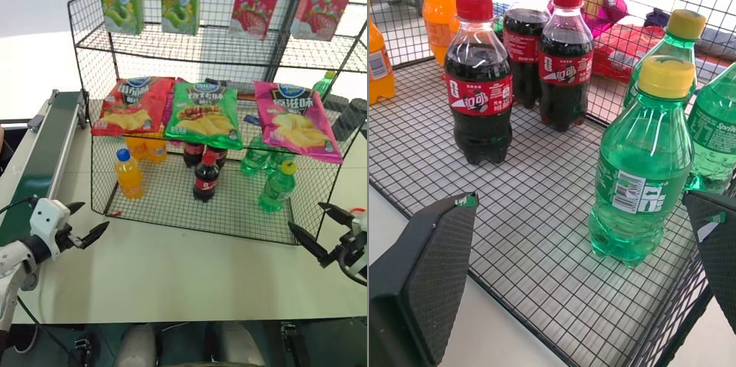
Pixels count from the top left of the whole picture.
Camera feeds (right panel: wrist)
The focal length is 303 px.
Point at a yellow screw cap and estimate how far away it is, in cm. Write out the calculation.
Pixel: (666, 78)
Edge pixels: (639, 72), (692, 81)
Span in the image = √((692 - 639)² + (81 - 72)²) = 54 px
Physical span ≈ 2.9 cm
Distance from the camera = focal length · physical span / span in the image = 303 · 2.9 / 54 = 16.3 cm
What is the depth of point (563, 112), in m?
0.366
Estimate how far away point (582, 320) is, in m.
0.223
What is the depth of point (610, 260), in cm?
26.4
